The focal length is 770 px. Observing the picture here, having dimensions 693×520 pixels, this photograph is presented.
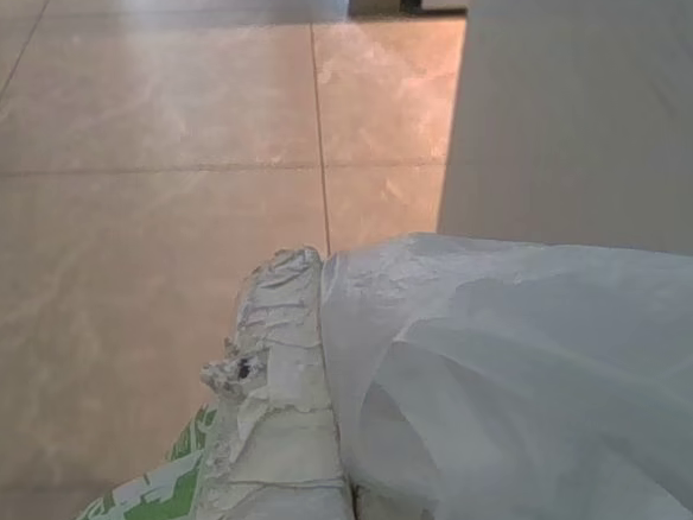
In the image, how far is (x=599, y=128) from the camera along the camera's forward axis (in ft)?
1.015

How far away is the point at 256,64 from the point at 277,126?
24.1 cm

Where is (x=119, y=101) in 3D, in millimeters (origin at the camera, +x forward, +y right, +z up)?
(1442, -435, 300)

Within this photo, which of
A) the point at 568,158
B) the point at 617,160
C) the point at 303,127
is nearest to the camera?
the point at 617,160

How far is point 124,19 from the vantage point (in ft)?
5.614

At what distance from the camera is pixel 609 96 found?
300 mm

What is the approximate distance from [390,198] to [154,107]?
1.660ft

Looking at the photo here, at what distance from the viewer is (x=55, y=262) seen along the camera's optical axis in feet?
3.591

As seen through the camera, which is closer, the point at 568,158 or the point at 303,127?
the point at 568,158

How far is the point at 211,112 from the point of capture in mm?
1420

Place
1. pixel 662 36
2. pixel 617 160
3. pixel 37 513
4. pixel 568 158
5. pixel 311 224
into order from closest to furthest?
1. pixel 662 36
2. pixel 617 160
3. pixel 568 158
4. pixel 37 513
5. pixel 311 224

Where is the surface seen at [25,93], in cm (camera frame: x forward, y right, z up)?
(145.8, -62.8, 32.6)

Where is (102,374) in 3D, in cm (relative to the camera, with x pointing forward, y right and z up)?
(93.6, -31.1, -14.5)

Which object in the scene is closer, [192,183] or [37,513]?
[37,513]

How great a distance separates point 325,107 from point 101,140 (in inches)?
16.24

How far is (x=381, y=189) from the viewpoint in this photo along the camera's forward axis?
1.255m

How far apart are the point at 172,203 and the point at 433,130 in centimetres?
48.3

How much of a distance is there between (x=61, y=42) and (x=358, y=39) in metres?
0.637

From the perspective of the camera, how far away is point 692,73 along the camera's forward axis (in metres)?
0.242

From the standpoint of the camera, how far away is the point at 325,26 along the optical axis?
5.585 ft

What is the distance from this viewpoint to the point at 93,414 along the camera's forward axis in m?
0.889

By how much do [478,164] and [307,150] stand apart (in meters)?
0.867
